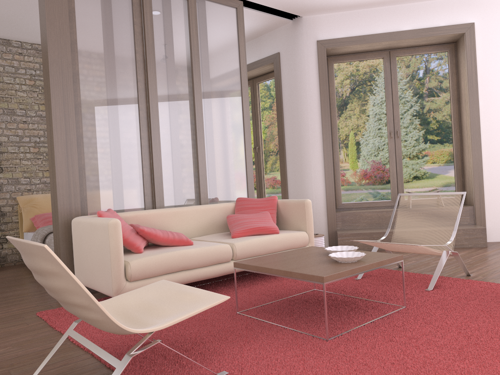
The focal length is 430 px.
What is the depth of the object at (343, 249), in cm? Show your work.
Edges: (325, 249), (358, 247)
True size ~ 24.1 cm
Apparent size = sqrt((358 - 325)**2 + (249 - 247)**2) = 33 px
Depth = focal length * true size / apparent size = 430 * 24.1 / 33 = 314.0 cm
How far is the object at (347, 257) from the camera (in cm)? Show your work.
Edges: (328, 255), (364, 255)
True size ~ 24.5 cm
Apparent size = 364 - 328 = 36 px
Depth = focal length * true size / apparent size = 430 * 24.5 / 36 = 292.6 cm
